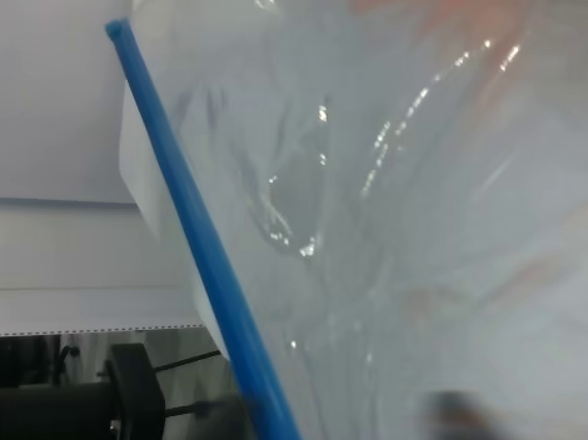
Prompt: What's farther from the viewpoint: the point at (x=123, y=384) or the point at (x=334, y=30)?
Response: point at (x=123, y=384)

Prompt: How far is it from the point at (x=334, y=30) over to the point at (x=405, y=3), in cm? Just the number.
Response: 5.6

Prompt: Range to the point at (x=158, y=209), in cm? Just the number.
Response: 77.3

Prompt: How far is the point at (x=405, y=3) from me, looking through this camera, in cm? Just the number.
Response: 37.5

Prompt: Depth comparison between the point at (x=4, y=50) and the point at (x=584, y=158): which is farther?
Response: point at (x=4, y=50)

Prompt: Please tell me the depth of the point at (x=162, y=295) as seen from the camera. In cm, please. Just the number.
Response: 186.2

